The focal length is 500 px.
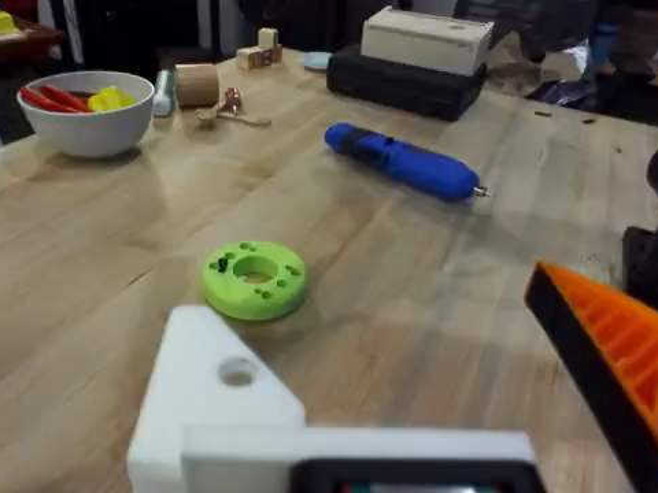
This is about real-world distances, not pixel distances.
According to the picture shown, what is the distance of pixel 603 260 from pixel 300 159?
1.177 feet

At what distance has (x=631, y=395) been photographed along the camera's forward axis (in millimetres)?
173

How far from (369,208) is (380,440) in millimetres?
463

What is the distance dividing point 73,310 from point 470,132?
60.3 centimetres

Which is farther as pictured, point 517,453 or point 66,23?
point 66,23

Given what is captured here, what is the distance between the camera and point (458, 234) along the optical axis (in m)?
0.530

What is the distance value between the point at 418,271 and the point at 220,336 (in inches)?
13.71

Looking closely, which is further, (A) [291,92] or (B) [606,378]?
(A) [291,92]

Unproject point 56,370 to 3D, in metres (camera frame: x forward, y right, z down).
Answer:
(0.340, -0.191, 0.087)

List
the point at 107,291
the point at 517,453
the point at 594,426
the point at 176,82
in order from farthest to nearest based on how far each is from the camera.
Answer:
the point at 176,82
the point at 107,291
the point at 594,426
the point at 517,453

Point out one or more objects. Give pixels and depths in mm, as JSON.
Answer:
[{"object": "green round disc", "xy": [254, 278], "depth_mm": 434}, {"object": "bare white empty holder", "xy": [225, 397], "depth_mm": 125}, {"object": "black box", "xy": [406, 82], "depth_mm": 782}, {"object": "blue screwdriver", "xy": [405, 162], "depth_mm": 585}]

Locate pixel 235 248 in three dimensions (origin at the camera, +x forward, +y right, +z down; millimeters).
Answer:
(439, -83, 2)

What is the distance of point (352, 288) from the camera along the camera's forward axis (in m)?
0.443

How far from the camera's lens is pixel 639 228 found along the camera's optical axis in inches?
21.51

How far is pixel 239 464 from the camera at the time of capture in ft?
0.328

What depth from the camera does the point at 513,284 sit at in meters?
0.471

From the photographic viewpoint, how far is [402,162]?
58.7 centimetres

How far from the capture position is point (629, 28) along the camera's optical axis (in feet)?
5.243
